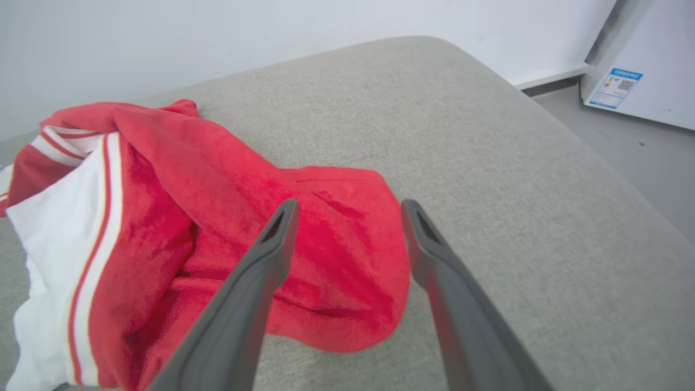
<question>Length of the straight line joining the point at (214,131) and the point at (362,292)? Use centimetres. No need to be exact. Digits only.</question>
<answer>15</answer>
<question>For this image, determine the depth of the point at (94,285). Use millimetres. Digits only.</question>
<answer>136</answer>
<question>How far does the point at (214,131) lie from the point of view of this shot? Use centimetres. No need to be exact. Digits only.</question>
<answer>19</answer>
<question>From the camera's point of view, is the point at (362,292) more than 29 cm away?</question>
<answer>No.</answer>
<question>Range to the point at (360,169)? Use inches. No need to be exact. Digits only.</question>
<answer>9</answer>
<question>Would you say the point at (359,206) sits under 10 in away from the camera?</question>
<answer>Yes.</answer>
